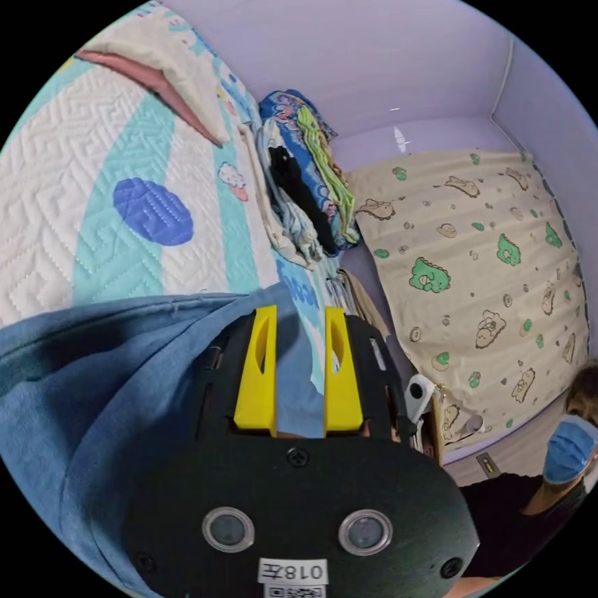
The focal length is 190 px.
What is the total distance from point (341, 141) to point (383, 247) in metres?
1.223

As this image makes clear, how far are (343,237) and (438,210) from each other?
0.804 meters

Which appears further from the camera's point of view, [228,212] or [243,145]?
[243,145]

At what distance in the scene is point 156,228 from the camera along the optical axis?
15.3cm

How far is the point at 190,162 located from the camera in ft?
0.740

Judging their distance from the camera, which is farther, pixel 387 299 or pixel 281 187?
pixel 387 299

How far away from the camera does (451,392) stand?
3.505 ft

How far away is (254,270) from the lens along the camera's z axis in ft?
1.047

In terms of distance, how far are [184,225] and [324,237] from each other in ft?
1.660

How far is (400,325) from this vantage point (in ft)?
4.066

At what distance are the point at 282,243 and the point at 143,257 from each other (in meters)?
0.348

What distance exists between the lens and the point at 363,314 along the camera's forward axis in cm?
103.7

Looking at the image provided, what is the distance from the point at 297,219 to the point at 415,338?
1.210 meters

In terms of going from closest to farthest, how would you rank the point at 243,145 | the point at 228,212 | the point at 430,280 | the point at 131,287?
the point at 131,287
the point at 228,212
the point at 243,145
the point at 430,280

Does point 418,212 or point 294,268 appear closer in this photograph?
point 294,268

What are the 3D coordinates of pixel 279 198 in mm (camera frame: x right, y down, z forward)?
(-52, -257, 458)

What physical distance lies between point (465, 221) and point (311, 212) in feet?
4.550

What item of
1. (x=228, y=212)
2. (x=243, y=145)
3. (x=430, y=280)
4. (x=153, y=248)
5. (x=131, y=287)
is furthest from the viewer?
(x=430, y=280)

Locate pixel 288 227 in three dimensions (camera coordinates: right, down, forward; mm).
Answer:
(-26, -176, 459)

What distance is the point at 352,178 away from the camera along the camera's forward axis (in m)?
1.425

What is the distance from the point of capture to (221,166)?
1.016 feet

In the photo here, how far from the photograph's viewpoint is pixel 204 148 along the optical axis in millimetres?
267

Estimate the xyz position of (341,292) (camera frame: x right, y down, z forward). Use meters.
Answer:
(0.234, -0.039, 1.046)
